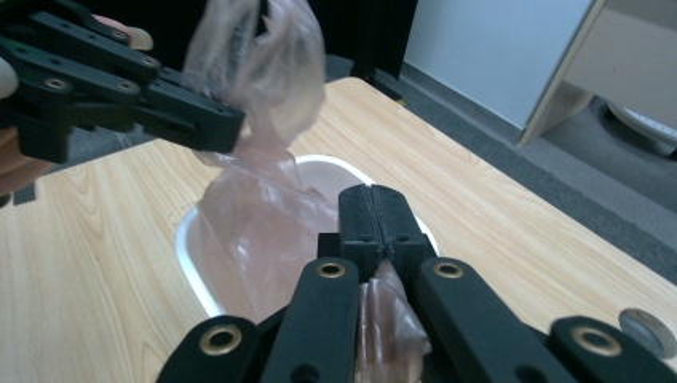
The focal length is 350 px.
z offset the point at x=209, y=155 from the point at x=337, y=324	0.114m
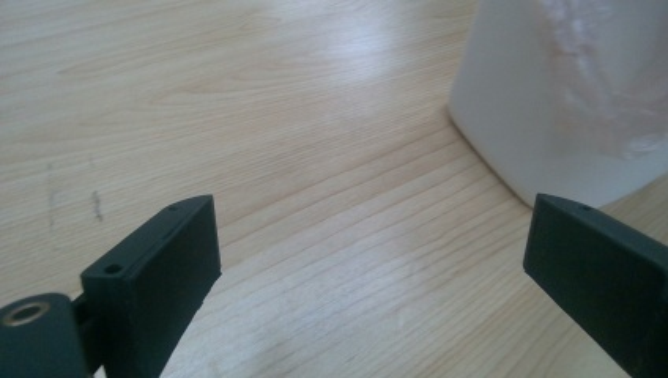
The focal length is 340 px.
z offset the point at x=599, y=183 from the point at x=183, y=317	0.065m
